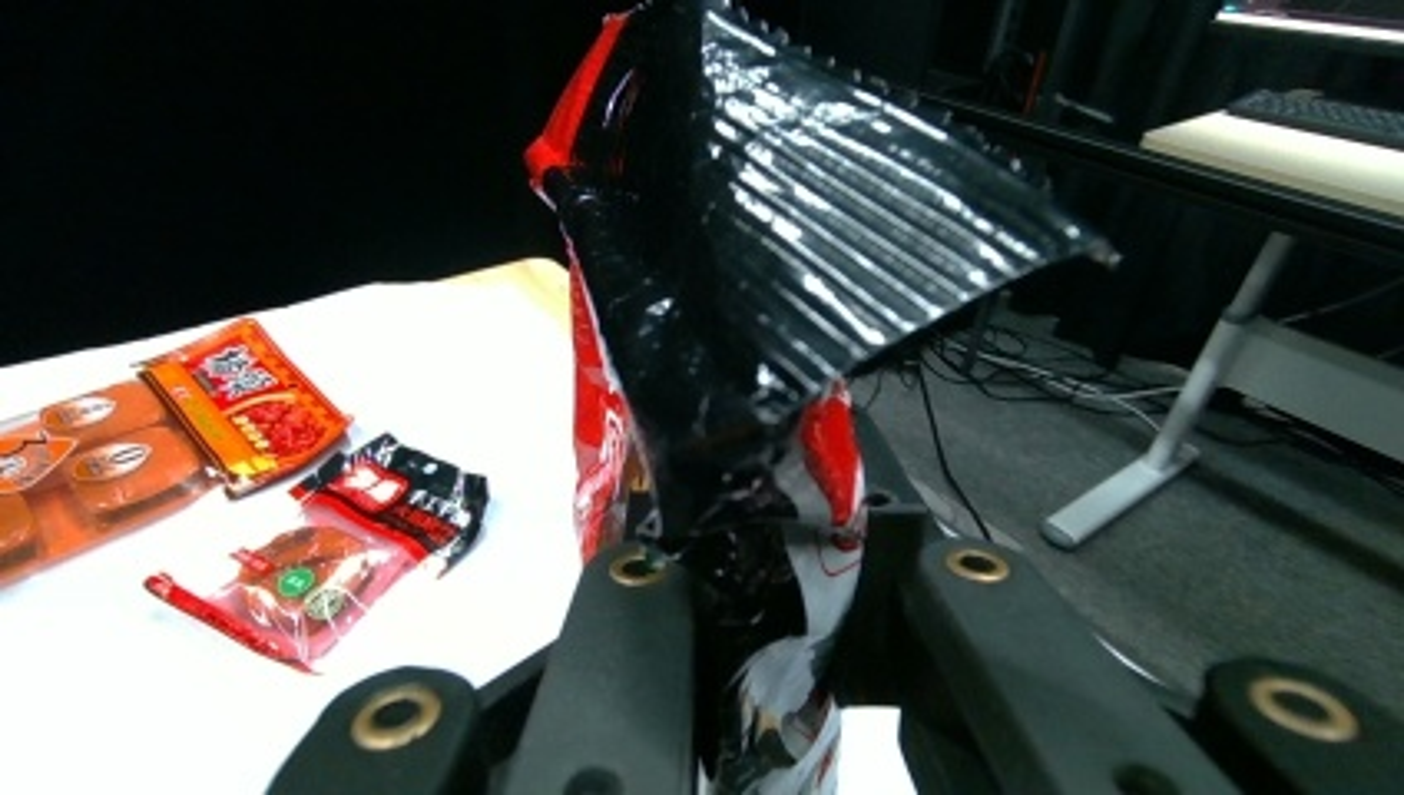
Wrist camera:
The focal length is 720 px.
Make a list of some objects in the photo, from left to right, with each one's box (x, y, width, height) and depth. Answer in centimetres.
1. white desk: [0, 262, 911, 533], 33.6 cm
2. orange snack packet: [0, 381, 219, 205], 41.6 cm
3. small red snack packet: [139, 318, 212, 179], 49.5 cm
4. small red snack packet: [146, 434, 341, 238], 41.7 cm
5. white desk: [1043, 113, 361, 434], 122.9 cm
6. black keyboard: [1225, 89, 179, 60], 106.3 cm

